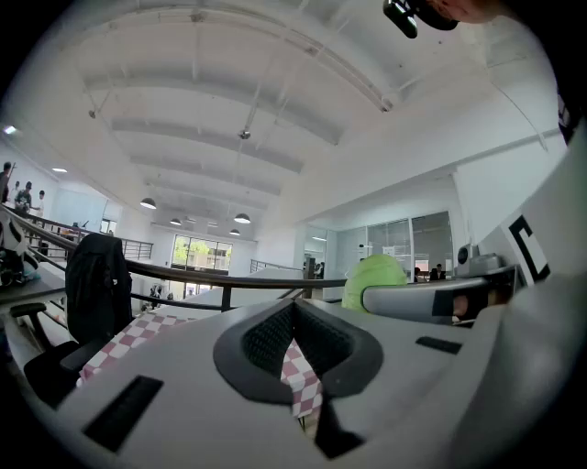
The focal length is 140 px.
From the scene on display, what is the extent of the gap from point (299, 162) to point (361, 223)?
98.48 inches

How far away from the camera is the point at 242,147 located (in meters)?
3.090

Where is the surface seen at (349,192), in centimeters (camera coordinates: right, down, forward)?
(95.7, -67.8, 218.4)

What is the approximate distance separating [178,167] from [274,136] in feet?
11.248

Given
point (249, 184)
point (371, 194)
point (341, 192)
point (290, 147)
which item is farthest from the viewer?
point (249, 184)

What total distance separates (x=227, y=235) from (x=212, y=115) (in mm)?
5158

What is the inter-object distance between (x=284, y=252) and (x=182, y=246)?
543.8cm

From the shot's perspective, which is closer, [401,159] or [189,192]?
[401,159]

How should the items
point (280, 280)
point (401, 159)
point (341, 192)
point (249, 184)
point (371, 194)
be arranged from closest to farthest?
1. point (280, 280)
2. point (401, 159)
3. point (371, 194)
4. point (341, 192)
5. point (249, 184)

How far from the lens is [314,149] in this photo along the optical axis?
3.002 m

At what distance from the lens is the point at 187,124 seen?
228.2 centimetres

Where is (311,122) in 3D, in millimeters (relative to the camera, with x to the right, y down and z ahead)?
(359, -2158, 2260)

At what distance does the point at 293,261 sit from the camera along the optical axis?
3.885m

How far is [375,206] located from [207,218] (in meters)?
6.790

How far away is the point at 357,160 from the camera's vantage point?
2.076 meters

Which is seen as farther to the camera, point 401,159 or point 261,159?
point 261,159

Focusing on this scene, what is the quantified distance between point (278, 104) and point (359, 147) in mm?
1613

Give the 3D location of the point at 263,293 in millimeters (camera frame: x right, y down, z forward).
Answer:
(-512, 1066, 2289)

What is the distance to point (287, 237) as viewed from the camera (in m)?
4.327

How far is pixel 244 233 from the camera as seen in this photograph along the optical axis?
21.326ft

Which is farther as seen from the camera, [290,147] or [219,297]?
[290,147]

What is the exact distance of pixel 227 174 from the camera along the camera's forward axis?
168.08 inches

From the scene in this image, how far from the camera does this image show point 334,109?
1925 millimetres
